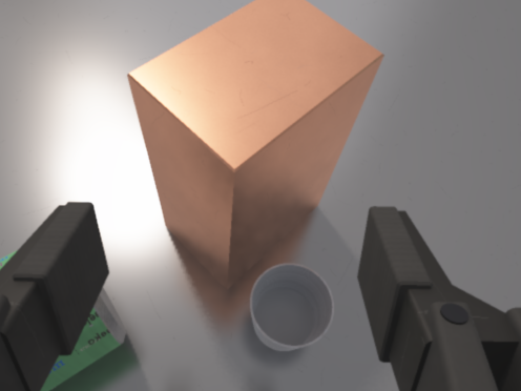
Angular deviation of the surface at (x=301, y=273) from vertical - 7°
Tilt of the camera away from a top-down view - 30°
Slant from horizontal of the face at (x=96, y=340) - 66°
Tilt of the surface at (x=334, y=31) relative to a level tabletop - 0°
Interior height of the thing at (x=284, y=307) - 3.5 cm
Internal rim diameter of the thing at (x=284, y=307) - 4.6 cm
